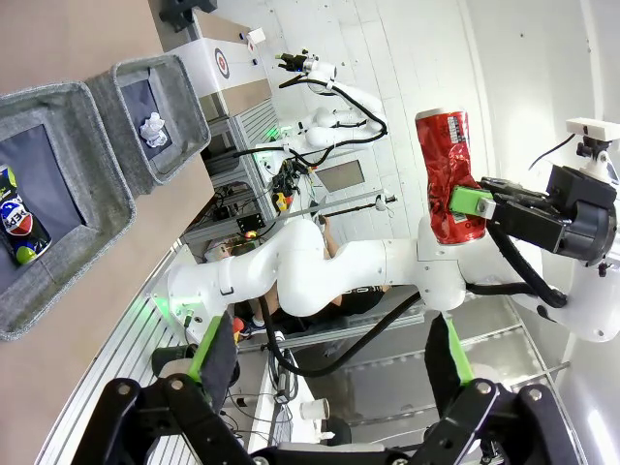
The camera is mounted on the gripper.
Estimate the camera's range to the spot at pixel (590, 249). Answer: I'd estimate 0.27 metres.
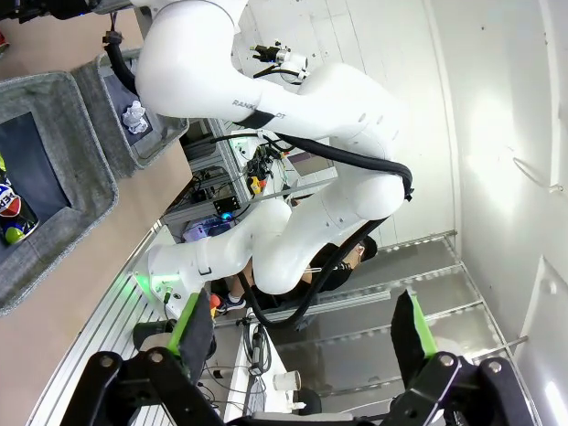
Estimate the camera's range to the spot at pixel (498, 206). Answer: I'd estimate 2.48 metres.
